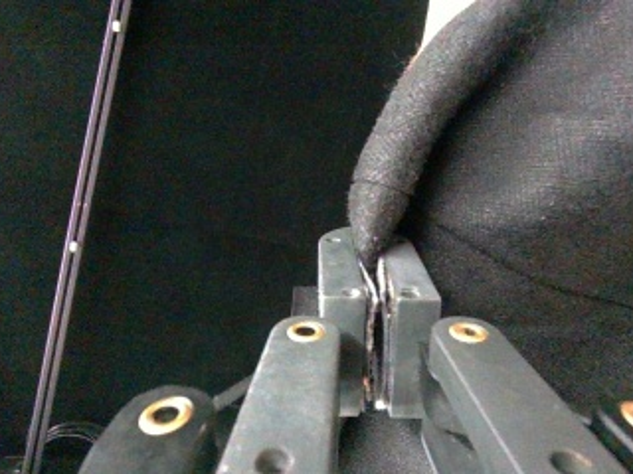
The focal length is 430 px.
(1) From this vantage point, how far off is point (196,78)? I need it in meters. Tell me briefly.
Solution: Seen from the camera, point (196,78) lies at a depth of 1.122 m.
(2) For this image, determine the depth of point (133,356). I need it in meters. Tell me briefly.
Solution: The distance from the camera to point (133,356) is 1.248 m.
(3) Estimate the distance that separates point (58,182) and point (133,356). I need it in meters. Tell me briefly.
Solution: The real-world distance between point (58,182) and point (133,356) is approximately 0.528 m.
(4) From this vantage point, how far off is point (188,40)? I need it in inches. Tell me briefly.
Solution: In camera coordinates, point (188,40) has a depth of 43.1 in.
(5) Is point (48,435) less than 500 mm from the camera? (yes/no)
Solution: no
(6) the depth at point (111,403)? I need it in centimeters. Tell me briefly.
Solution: Along the camera's viewing axis, point (111,403) is 126.4 cm out.
